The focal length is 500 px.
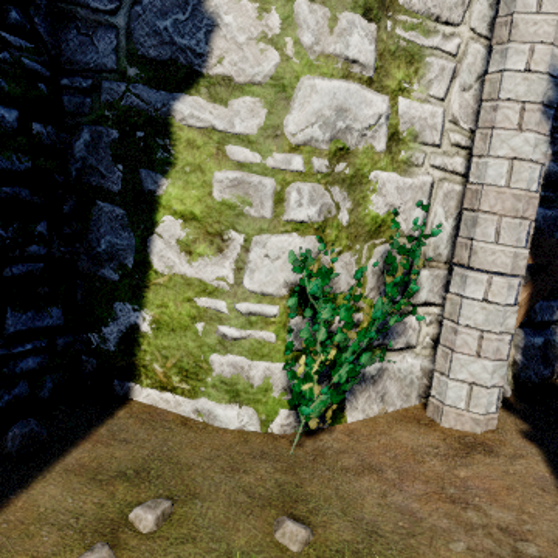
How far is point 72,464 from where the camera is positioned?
3514 mm

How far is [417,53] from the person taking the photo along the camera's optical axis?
159 inches

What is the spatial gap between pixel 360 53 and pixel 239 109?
107cm

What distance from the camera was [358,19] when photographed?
12.2 ft

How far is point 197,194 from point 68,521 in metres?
2.38

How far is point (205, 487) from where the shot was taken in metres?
3.50

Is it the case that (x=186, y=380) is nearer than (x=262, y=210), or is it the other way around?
(x=262, y=210)

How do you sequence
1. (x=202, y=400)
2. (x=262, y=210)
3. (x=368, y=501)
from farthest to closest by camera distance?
(x=202, y=400), (x=262, y=210), (x=368, y=501)

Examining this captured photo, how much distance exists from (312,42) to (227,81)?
75 centimetres

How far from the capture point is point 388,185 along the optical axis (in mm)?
4227

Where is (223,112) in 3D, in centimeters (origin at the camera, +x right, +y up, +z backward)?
(-45, 137, -390)

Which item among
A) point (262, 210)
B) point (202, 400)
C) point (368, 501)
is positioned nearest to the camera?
point (368, 501)

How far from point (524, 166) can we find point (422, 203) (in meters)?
0.93

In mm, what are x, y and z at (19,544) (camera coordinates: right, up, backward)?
(-1359, -1363, -2795)

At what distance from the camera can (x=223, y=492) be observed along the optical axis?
3490 millimetres

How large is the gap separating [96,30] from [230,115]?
1.53 m

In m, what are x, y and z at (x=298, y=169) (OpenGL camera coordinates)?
(0.15, 0.89, -3.90)

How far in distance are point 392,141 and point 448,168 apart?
27.5 inches

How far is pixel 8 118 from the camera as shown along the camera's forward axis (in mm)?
3848

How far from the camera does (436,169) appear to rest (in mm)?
4429

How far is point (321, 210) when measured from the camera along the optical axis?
3.99 metres

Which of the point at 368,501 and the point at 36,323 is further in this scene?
the point at 36,323
